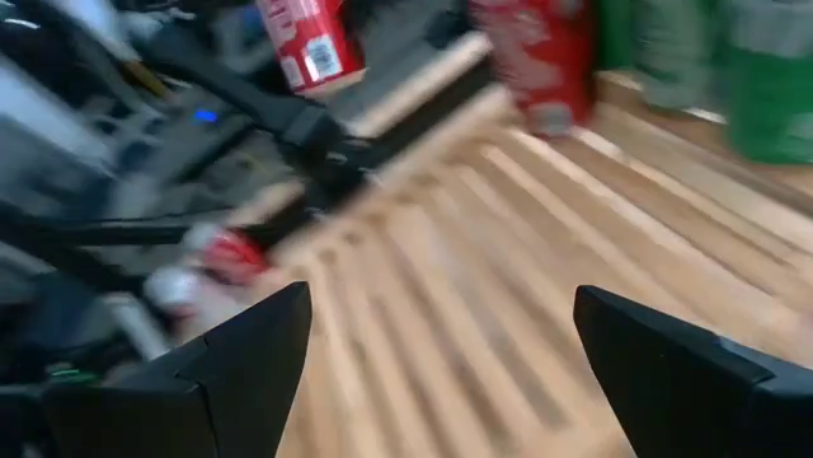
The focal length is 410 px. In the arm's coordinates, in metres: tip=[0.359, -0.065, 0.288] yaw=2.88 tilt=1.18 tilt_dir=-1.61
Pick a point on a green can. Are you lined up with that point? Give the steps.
Green can: at (769, 113)
Where the gripper would land if it went straight down: (566, 435)
Error right in the picture ≈ 0.133 m
Error up in the picture ≈ 0.109 m
Picture right, in the arm's axes = (cos(yaw), sin(yaw)) = (cos(2.88), sin(2.88)) = (-0.966, 0.259)
Picture up, in the arm's axes = (-sin(yaw), cos(yaw)) = (-0.259, -0.966)
Move = error right × picture right + error up × picture up = 0.133 × (-0.966, 0.259) + 0.109 × (-0.259, -0.966) = (-0.157, -0.071) m
Target = tip + move = (0.359, -0.065) + (-0.157, -0.071) = (0.202, -0.136) m
Distance to move = √((-0.157)² + (-0.071)²) = 0.172 m
Lined up (within 0.02 m)? 0.172 ≥ 0.02, so no
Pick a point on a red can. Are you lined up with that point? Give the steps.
Red can: at (320, 56)
Where the gripper would land if it went straight down: (566, 435)
Error right in the picture ≈ -0.091 m
Error up in the picture ≈ 0.242 m
Picture right, in the arm's axes = (cos(yaw), sin(yaw)) = (cos(2.88), sin(2.88)) = (-0.966, 0.259)
Picture up, in the arm's axes = (-sin(yaw), cos(yaw)) = (-0.259, -0.966)
Move = error right × picture right + error up × picture up = -0.091 × (-0.966, 0.259) + 0.242 × (-0.259, -0.966) = (0.025, -0.257) m
Target = tip + move = (0.359, -0.065) + (0.025, -0.257) = (0.384, -0.322) m
Distance to move = √(0.025² + (-0.257)²) = 0.258 m
Lined up (within 0.02 m)? 0.258 ≥ 0.02, so no
